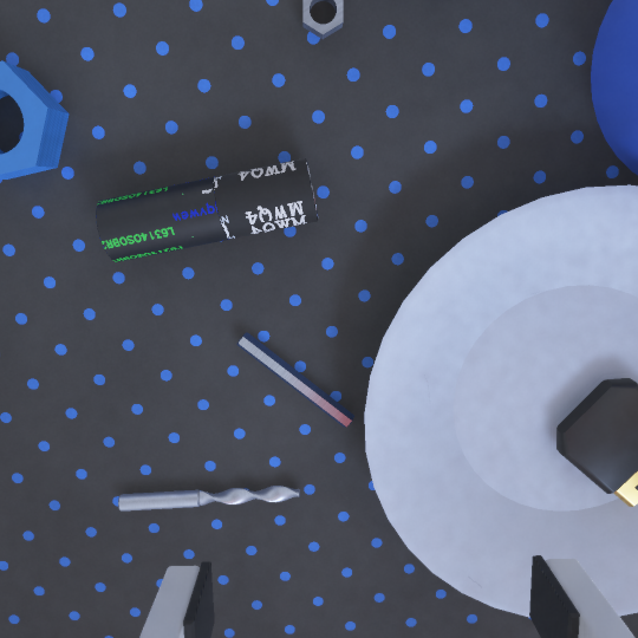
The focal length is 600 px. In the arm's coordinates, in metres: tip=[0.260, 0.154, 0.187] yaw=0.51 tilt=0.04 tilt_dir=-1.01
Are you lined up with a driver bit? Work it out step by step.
Driver bit: pixel (295, 379)
Where the gripper would land: (343, 400)
Offset right in the picture ≈ -0.018 m
Offset up in the picture ≈ 0.011 m
Picture right, in the arm's axes = (cos(yaw), sin(yaw)) = (cos(0.51), sin(0.51)) = (0.873, 0.488)
Picture up, in the arm's axes = (-sin(yaw), cos(yaw)) = (-0.488, 0.873)
Move = offset right · picture right + offset up · picture up = -0.018 · (0.873, 0.488) + 0.011 · (-0.488, 0.873) = (-0.021, 0.001) m
Target = tip + move = (0.260, 0.154) + (-0.021, 0.001) = (0.239, 0.155) m
Distance to move = √((-0.021)² + 0.001²) = 0.021 m
Lined up (within 0.02 m)? 0.021 ≥ 0.02, so no
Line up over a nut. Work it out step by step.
Nut: pixel (320, 27)
Where the gripper would land: (343, 400)
Offset right in the picture ≈ -0.006 m
Offset up in the picture ≈ 0.128 m
Picture right, in the arm's axes = (cos(yaw), sin(yaw)) = (cos(0.51), sin(0.51)) = (0.873, 0.488)
Picture up, in the arm's axes = (-sin(yaw), cos(yaw)) = (-0.488, 0.873)
Move = offset right · picture right + offset up · picture up = -0.006 · (0.873, 0.488) + 0.128 · (-0.488, 0.873) = (-0.068, 0.109) m
Target = tip + move = (0.260, 0.154) + (-0.068, 0.109) = (0.192, 0.263) m
Distance to move = √((-0.068)² + 0.109²) = 0.128 m
Lined up before moving (within 0.02 m)? 0.128 ≥ 0.02, so no
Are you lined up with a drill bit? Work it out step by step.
Drill bit: pixel (201, 497)
Where the gripper would land: (343, 400)
Offset right in the picture ≈ -0.056 m
Offset up in the picture ≈ -0.036 m
Picture right, in the arm's axes = (cos(yaw), sin(yaw)) = (cos(0.51), sin(0.51)) = (0.873, 0.488)
Picture up, in the arm's axes = (-sin(yaw), cos(yaw)) = (-0.488, 0.873)
Move = offset right · picture right + offset up · picture up = -0.056 · (0.873, 0.488) + (-0.036) · (-0.488, 0.873) = (-0.031, -0.059) m
Target = tip + move = (0.260, 0.154) + (-0.031, -0.059) = (0.229, 0.095) m
Distance to move = √((-0.031)² + (-0.059)²) = 0.067 m
Lined up (within 0.02 m)? 0.067 ≥ 0.02, so no
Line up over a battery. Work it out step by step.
Battery: pixel (207, 210)
Where the gripper would land: (343, 400)
Offset right in the picture ≈ -0.043 m
Offset up in the picture ≈ 0.072 m
Picture right, in the arm's axes = (cos(yaw), sin(yaw)) = (cos(0.51), sin(0.51)) = (0.873, 0.488)
Picture up, in the arm's axes = (-sin(yaw), cos(yaw)) = (-0.488, 0.873)
Move = offset right · picture right + offset up · picture up = -0.043 · (0.873, 0.488) + 0.072 · (-0.488, 0.873) = (-0.073, 0.042) m
Target = tip + move = (0.260, 0.154) + (-0.073, 0.042) = (0.187, 0.196) m
Distance to move = √((-0.073)² + 0.042²) = 0.084 m
Lined up before moving (within 0.02 m)? 0.084 ≥ 0.02, so no
